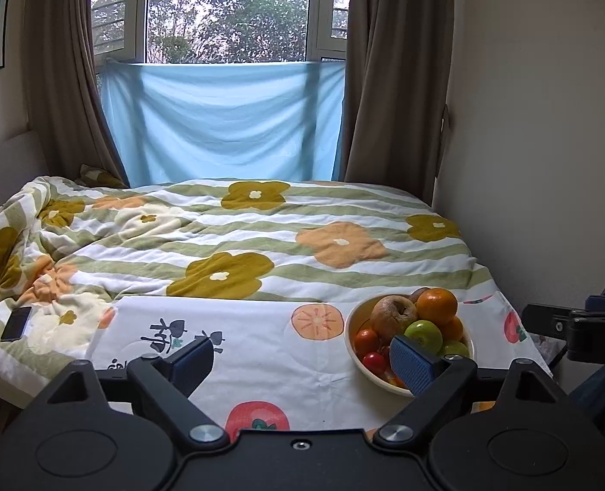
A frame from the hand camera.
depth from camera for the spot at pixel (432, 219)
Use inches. 47.4
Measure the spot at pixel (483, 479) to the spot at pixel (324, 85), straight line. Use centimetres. 170.6
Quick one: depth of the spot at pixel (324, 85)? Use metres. 1.507
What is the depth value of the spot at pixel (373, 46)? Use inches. 47.9
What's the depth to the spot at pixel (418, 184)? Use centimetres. 160.6
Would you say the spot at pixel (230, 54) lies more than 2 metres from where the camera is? No
